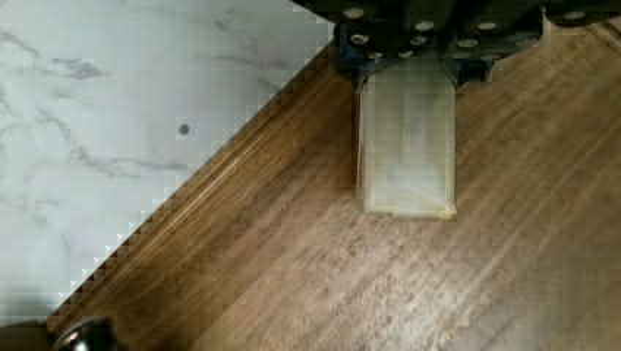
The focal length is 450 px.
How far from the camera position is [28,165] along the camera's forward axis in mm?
272

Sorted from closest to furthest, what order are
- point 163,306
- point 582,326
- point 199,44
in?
point 582,326 < point 163,306 < point 199,44

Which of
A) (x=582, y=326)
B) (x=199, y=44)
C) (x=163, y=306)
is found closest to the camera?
(x=582, y=326)

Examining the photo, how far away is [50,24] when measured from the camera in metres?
0.29

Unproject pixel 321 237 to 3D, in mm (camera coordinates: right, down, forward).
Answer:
(2, 35, 235)

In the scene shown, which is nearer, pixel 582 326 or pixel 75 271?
pixel 582 326

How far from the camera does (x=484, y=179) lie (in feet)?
0.76

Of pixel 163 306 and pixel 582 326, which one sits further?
pixel 163 306

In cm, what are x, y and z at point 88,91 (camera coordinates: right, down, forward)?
(-13.9, -4.8, 27.6)

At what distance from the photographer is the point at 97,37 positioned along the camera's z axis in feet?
0.92

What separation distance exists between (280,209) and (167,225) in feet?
0.20

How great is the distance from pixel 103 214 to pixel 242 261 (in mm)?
91

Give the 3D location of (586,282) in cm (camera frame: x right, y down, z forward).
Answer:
(13.0, 5.4, 21.8)

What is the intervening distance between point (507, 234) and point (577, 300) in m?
0.04

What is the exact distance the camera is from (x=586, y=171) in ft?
0.74

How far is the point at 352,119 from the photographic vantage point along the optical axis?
24.4cm

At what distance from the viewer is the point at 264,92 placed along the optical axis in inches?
10.38

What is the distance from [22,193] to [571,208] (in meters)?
0.30

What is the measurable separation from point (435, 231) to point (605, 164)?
9.1cm

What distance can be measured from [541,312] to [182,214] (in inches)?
7.43

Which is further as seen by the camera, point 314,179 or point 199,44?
point 199,44

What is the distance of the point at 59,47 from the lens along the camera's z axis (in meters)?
0.28

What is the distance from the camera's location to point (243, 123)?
263 mm
